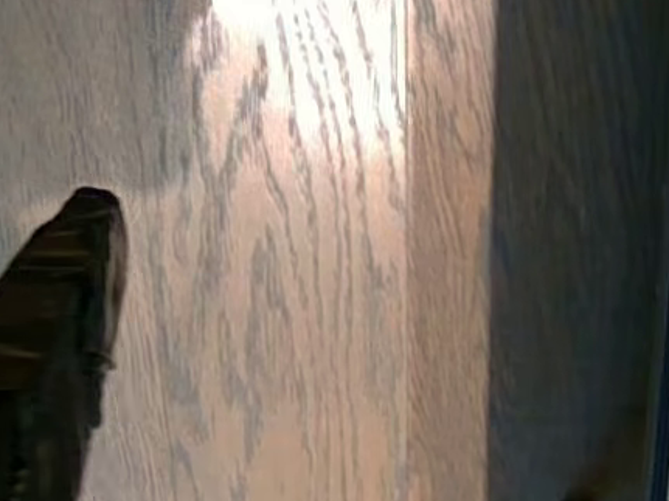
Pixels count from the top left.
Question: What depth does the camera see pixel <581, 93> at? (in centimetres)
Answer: Roughly 51.0 cm.

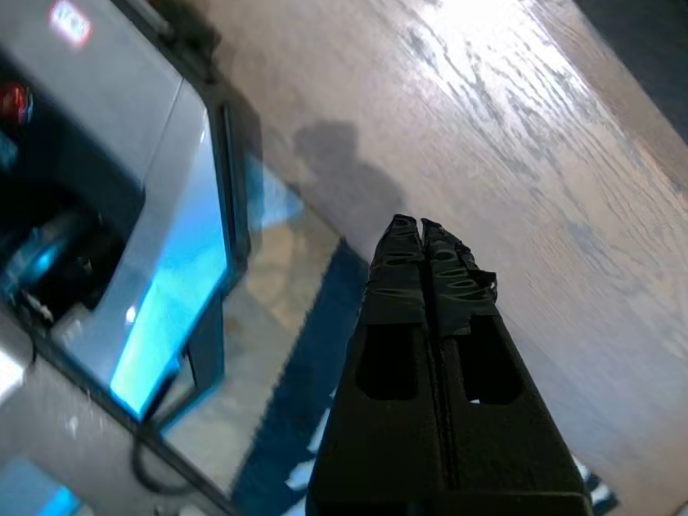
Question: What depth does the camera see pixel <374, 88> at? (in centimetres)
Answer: Roughly 64.8 cm.

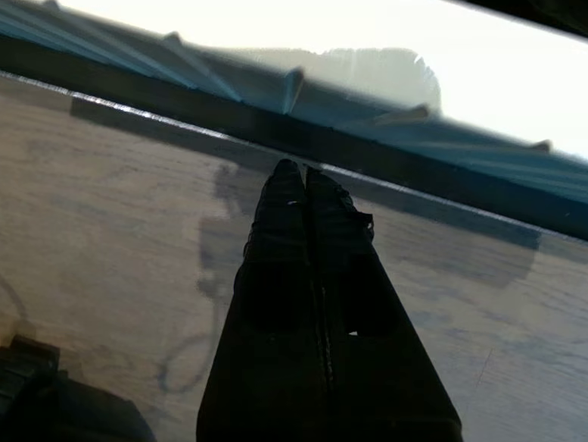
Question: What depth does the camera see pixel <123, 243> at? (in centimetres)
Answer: Roughly 50.9 cm.

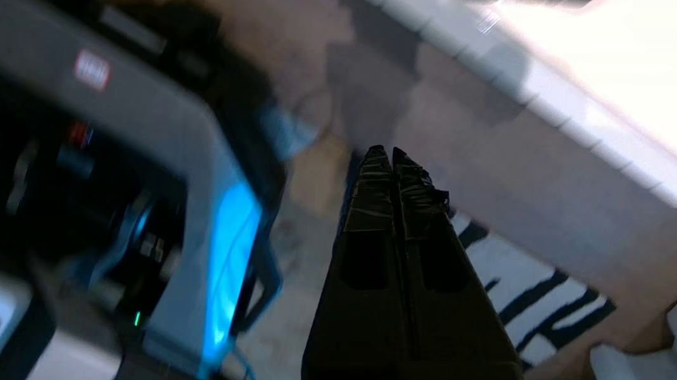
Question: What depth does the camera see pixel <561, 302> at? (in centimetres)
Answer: Roughly 77.3 cm.

